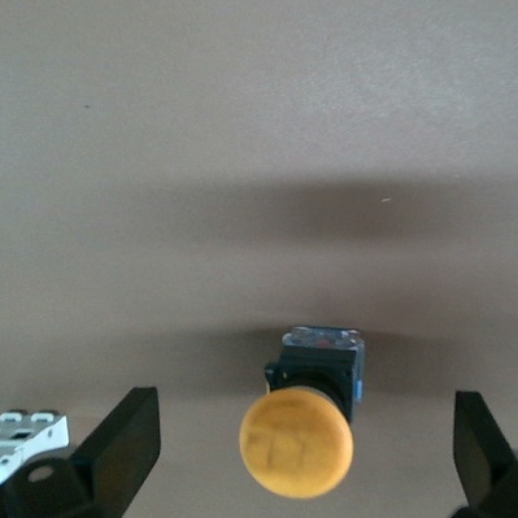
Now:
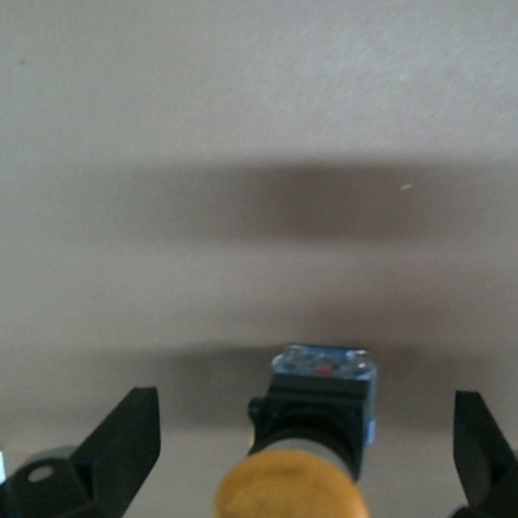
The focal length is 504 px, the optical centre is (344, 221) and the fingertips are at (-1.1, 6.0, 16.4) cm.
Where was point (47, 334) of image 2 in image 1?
[103, 320]
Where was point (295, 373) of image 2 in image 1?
[300, 345]
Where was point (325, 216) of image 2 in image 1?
[323, 223]
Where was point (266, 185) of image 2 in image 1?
[276, 200]
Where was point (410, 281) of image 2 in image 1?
[392, 274]
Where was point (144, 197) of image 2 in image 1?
[181, 211]
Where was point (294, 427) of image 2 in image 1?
[300, 379]
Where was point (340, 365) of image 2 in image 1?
[336, 340]
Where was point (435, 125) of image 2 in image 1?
[408, 151]
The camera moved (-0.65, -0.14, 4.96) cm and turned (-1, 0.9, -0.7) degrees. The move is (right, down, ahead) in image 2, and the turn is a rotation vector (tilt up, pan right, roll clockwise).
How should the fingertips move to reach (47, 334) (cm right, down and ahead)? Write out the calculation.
Match in image 1: (103, 320)
Lens distortion: small
Corrected for the turn = (103, 320) rotated by (1, -0.9, 0.7) degrees = (93, 309)
Shift in x = 93 − 47 = 46 px
Pixels from centre = 93 − 344 = -251 px
Depth = (focal length × move right − pixels from centre × move ahead) ÷ shift = (504 × (-0.65) − (-251) × 4.96) ÷ 46 = (-327.6 − (-1244.96)) ÷ 46 = 917.36 ÷ 46 = 19.9 cm
Right of the camera = (x − centre x) × depth ÷ focal length = (47 − 344) × 19.9 ÷ 504 = -11.7 cm
Down from the camera = (y − centre y) × depth ÷ focal length = (334 − 221) × 19.9 ÷ 504 = 4.5 cm
Offset = (right, down, depth) − fingertips = (-11.7, 4.5, 19.9) − (-1.1, 6.0, 16.4) = (-10.6, -1.5, 3.5) cm
Between the fingers? no
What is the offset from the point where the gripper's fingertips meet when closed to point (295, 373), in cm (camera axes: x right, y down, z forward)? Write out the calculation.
Match in image 1: (300, 345)
Lens distortion: small
Corrected for the turn = (300, 345) rotated by (1, -0.9, 0.7) degrees = (291, 335)
Shift in y = 335 − 373 = -38 px
Pixels from centre = 335 − 221 = 114 px
Depth = (focal length × move down − pixels from centre × move ahead) ÷ shift = (504 × (-0.14) − 114 × 4.96) ÷ (-38) = (-70.56 − 565.44) ÷ (-38) = -636 ÷ (-38) = 16.7 cm
Right of the camera = (x − centre x) × depth ÷ focal length = (295 − 344) × 16.7 ÷ 504 = -1.6 cm
Down from the camera = (y − centre y) × depth ÷ focal length = (373 − 221) × 16.7 ÷ 504 = 5.0 cm
Offset = (right, down, depth) − fingertips = (-1.6, 5.0, 16.7) − (-1.1, 6.0, 16.4) = (-0.5, -1.0, 0.3) cm
Between the fingers? yes
